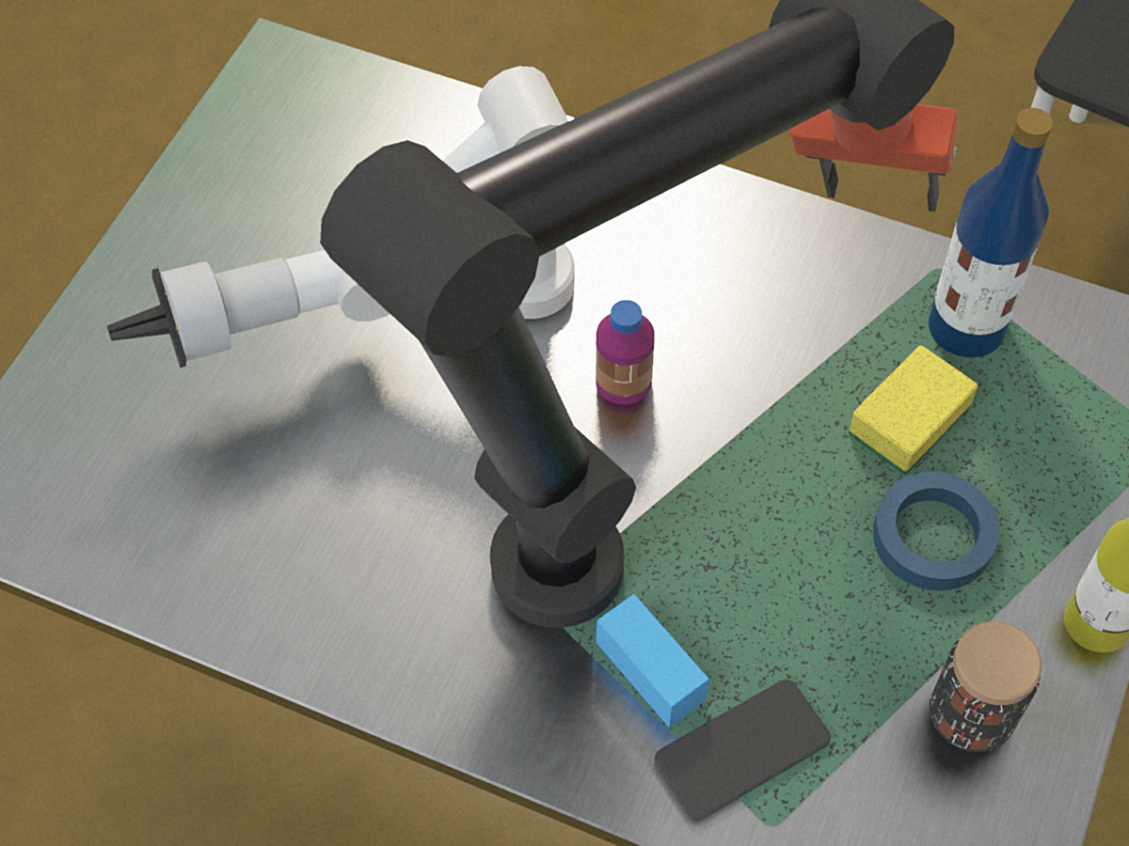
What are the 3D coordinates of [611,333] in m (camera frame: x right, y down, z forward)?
(0.043, -0.083, 1.593)

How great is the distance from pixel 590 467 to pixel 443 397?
1.037 ft

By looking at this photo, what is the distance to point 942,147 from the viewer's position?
1.375 m

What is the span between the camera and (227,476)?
1626 millimetres

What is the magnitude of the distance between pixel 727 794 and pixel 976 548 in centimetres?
32.4

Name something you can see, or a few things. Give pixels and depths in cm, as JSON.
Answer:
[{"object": "jar", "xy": [985, 686], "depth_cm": 138.4}, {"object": "sponge", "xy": [913, 409], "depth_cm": 161.1}]

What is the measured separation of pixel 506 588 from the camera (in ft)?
4.996

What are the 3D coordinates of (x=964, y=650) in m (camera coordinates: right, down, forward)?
(0.325, 0.185, 1.400)

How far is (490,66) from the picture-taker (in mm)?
3105

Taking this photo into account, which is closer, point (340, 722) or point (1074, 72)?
point (340, 722)

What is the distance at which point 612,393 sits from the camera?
165.2 cm

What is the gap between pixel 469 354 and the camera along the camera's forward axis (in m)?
1.118

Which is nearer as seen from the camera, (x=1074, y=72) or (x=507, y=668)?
(x=507, y=668)

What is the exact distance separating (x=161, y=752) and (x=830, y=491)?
4.005 ft

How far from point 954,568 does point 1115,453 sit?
218 millimetres

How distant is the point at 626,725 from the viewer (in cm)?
149.2

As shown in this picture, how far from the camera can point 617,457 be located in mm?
1633

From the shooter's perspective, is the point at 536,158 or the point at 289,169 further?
the point at 289,169
